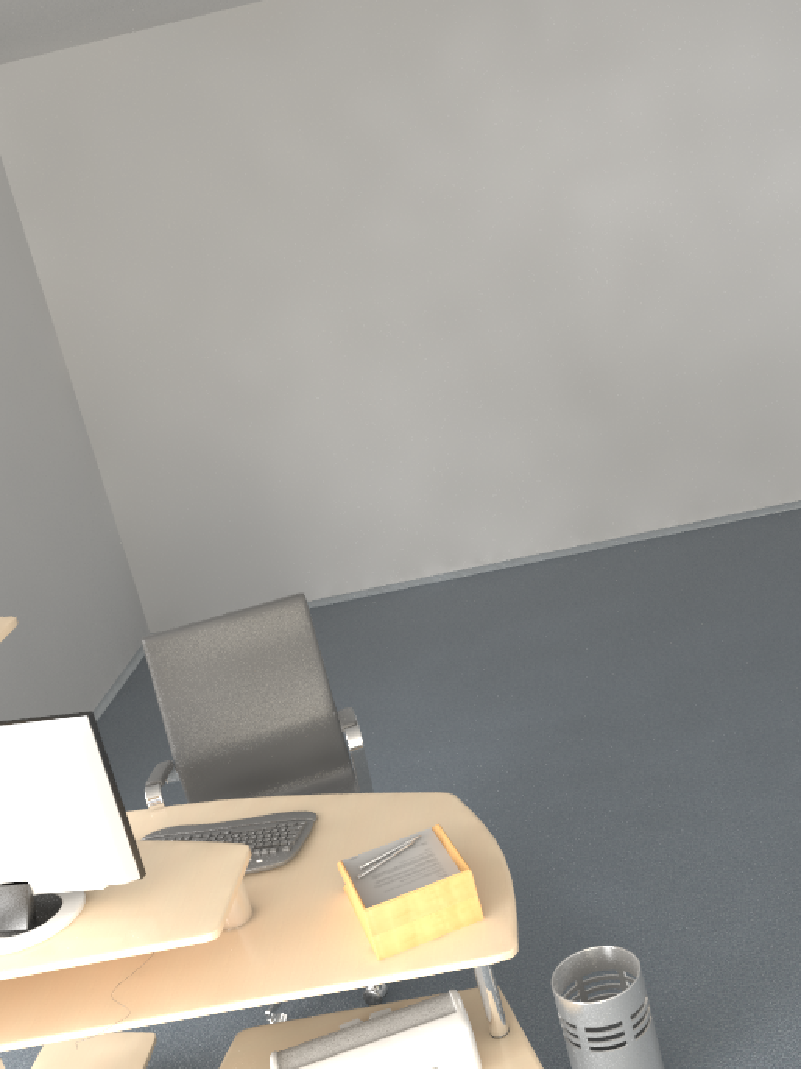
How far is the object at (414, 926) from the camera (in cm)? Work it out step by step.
Edge pixels: (368, 940), (481, 911)
Real size: about 24.4 cm
Size in the image = sqrt((481 - 368)^2 + (940 - 911)^2) = 117 px
Focal length: about 1380 px
Distance = focal length * real size / size in the image = 1380 * 24.4 / 117 = 287.8 cm
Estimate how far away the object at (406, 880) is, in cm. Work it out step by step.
Edge pixels: (353, 901), (463, 859)
Real size: about 24.6 cm
Size in the image = sqrt((463 - 353)^2 + (901 - 859)^2) = 118 px
Distance = focal length * real size / size in the image = 1380 * 24.6 / 118 = 287.7 cm
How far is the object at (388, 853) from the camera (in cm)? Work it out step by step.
Edge pixels: (357, 874), (419, 836)
Real size: about 15.6 cm
Size in the image = sqrt((419 - 357)^2 + (874 - 836)^2) = 73 px
Distance = focal length * real size / size in the image = 1380 * 15.6 / 73 = 294.9 cm
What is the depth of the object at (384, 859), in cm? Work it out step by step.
Edge pixels: (357, 875), (419, 836)
Real size: about 15.7 cm
Size in the image = sqrt((419 - 357)^2 + (875 - 836)^2) = 73 px
Distance = focal length * real size / size in the image = 1380 * 15.7 / 73 = 296.8 cm
